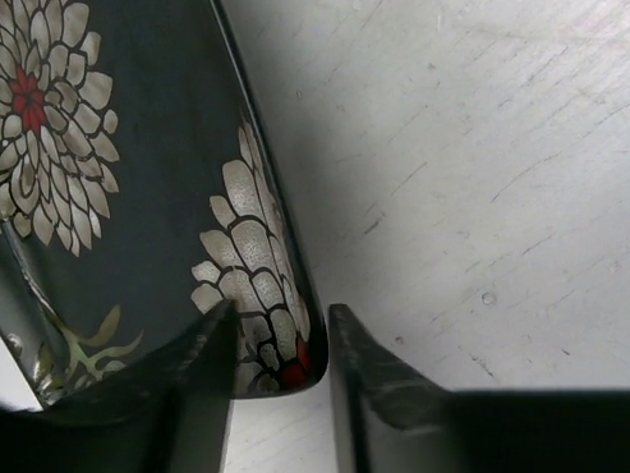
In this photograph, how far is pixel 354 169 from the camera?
6.86 inches

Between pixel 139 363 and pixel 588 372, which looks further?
pixel 588 372

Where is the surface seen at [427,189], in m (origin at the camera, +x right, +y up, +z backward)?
(0.036, 0.015, -0.163)

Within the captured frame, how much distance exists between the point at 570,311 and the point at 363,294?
0.066 m

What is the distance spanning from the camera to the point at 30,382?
0.256 m

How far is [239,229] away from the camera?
14.7 cm

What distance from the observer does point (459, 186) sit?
0.517ft

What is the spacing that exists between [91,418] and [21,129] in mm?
200

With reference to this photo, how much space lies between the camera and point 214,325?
0.430ft

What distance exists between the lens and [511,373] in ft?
0.521

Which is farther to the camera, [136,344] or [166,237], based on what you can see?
[136,344]

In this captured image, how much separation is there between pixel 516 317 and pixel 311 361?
70 millimetres

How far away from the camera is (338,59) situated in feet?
0.560

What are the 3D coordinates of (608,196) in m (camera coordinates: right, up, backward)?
(0.080, 0.011, -0.138)

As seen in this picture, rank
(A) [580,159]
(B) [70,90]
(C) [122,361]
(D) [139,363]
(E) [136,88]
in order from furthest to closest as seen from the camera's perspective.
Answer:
1. (C) [122,361]
2. (B) [70,90]
3. (E) [136,88]
4. (A) [580,159]
5. (D) [139,363]

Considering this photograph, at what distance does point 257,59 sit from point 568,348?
14.2 centimetres

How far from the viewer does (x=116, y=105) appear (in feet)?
0.571
